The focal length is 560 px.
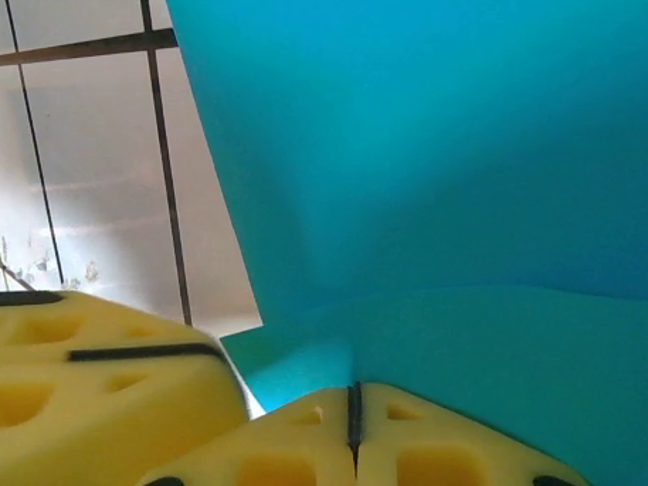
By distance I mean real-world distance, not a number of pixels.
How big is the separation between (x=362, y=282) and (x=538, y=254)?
1.22 inches

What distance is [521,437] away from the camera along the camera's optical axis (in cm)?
7.1

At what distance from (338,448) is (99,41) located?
119 millimetres

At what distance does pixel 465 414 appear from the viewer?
77 millimetres

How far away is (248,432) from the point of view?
76 millimetres

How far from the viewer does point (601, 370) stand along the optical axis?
6.1cm

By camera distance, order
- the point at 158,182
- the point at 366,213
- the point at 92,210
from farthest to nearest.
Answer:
the point at 92,210, the point at 158,182, the point at 366,213

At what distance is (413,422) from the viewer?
77 millimetres

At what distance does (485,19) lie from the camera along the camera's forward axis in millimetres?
62

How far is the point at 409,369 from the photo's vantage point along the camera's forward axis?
0.274 ft

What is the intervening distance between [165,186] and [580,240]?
0.099 metres

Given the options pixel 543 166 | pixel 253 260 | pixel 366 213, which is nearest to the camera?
pixel 543 166

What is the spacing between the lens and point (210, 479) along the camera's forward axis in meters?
0.066

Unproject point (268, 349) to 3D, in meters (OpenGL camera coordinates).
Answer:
(-0.011, -0.021, -0.111)

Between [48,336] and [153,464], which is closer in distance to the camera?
[153,464]

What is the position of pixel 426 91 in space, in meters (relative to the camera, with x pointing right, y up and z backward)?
(0.013, 0.020, -0.071)

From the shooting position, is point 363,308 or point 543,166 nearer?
point 543,166

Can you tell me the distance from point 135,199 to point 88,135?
0.030 m

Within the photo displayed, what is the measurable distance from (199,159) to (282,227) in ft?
0.096

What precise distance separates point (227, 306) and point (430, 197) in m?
0.065

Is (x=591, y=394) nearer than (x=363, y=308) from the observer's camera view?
Yes

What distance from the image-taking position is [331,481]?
0.064m

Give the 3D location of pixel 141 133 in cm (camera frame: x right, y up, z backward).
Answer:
(-4.4, 2.7, -13.6)
